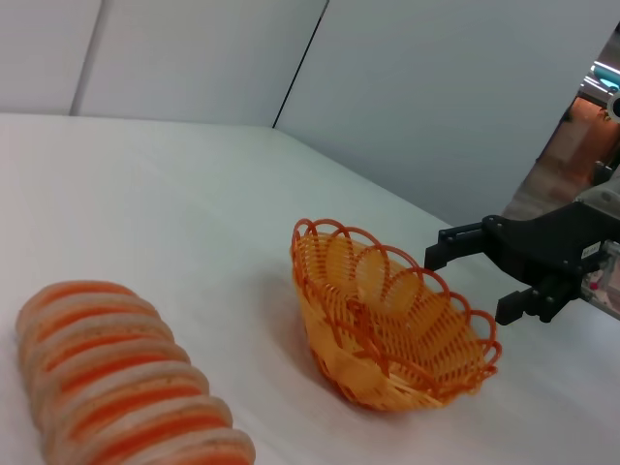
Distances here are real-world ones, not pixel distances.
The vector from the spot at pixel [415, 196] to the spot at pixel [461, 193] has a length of 0.067 m.
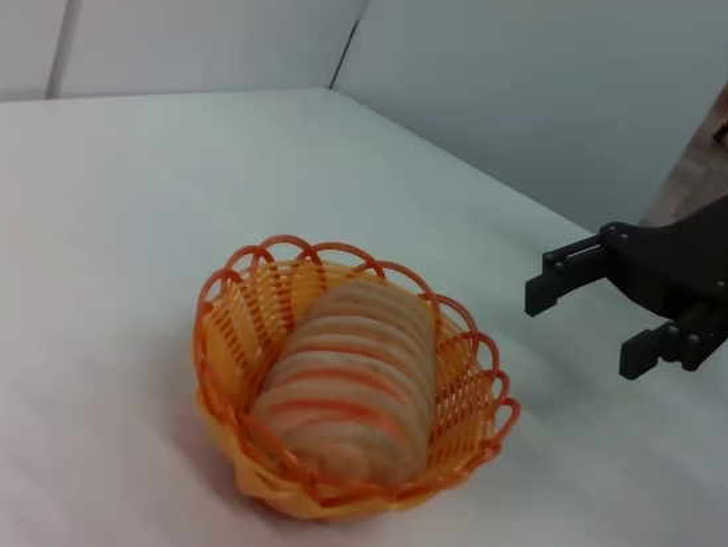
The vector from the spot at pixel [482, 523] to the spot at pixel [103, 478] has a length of 0.158 m.
